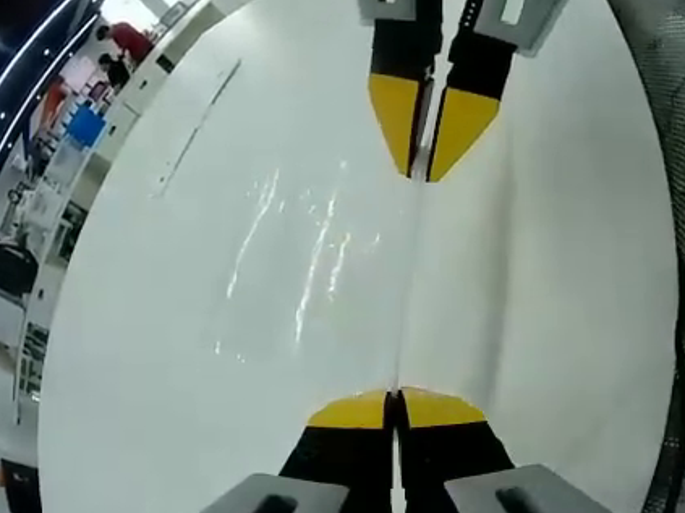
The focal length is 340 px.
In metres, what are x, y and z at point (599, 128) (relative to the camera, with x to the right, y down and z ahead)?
(0.164, -0.081, 0.163)

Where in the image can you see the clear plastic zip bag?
(323, 254)

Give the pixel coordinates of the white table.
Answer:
[136,408]

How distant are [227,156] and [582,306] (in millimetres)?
398

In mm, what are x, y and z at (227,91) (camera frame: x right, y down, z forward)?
(-204, -274, 513)

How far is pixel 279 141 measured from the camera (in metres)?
0.342

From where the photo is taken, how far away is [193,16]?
2.307m

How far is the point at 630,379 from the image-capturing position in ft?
0.371

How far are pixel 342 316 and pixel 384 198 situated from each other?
87mm

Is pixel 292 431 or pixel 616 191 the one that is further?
pixel 292 431

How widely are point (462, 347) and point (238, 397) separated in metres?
0.171

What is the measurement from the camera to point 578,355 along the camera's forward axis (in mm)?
134

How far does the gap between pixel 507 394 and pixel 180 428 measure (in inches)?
10.93

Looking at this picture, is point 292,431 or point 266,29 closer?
point 292,431

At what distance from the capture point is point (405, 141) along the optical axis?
0.461 feet

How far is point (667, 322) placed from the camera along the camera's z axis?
0.359 feet

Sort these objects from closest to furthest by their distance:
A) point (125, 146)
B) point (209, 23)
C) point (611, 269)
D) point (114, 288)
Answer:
point (611, 269) < point (114, 288) < point (125, 146) < point (209, 23)

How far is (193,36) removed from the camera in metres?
2.462

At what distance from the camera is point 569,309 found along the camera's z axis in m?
0.145
